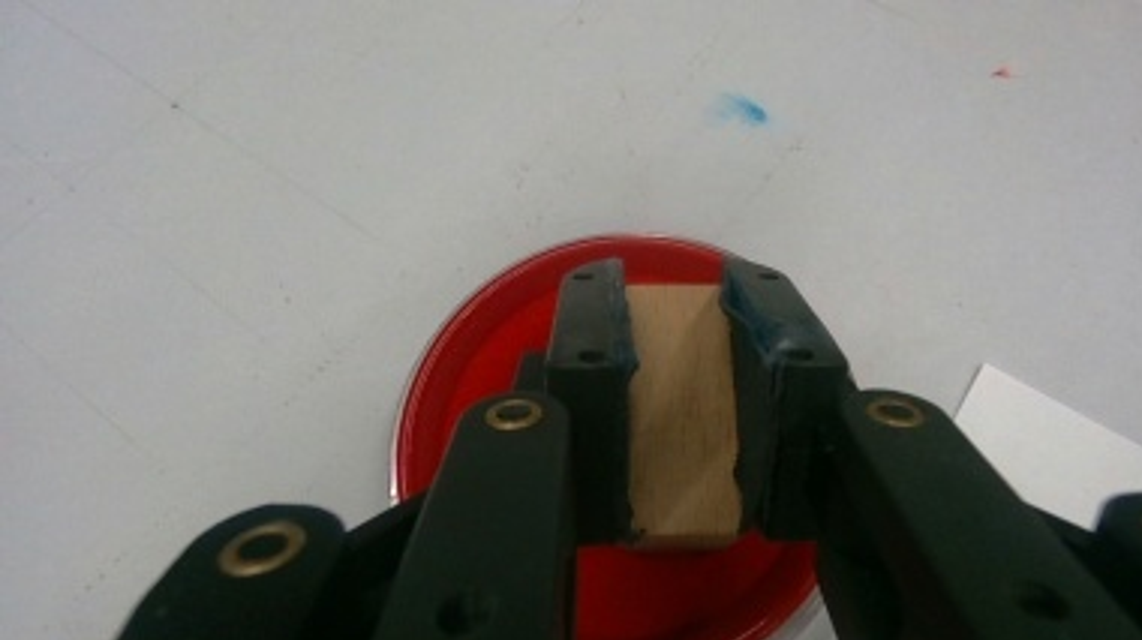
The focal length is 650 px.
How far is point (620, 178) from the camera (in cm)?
14.4
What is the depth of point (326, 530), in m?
0.06
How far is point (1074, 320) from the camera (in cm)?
12.6
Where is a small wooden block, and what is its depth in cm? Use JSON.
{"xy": [683, 440], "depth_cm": 9.2}
